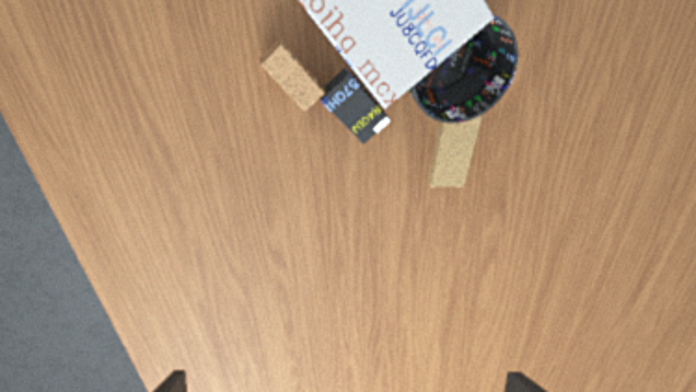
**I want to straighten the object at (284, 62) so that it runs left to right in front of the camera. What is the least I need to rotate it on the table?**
About 51 degrees.

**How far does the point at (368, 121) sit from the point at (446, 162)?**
About 3.6 inches.

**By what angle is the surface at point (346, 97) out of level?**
About 0 degrees.

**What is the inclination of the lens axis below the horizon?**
About 58 degrees.

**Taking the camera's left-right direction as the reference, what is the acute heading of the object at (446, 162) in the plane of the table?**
About 86 degrees.

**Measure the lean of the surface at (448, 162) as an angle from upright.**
About 89 degrees.

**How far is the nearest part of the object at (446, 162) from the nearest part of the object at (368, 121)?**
About 2.0 inches.

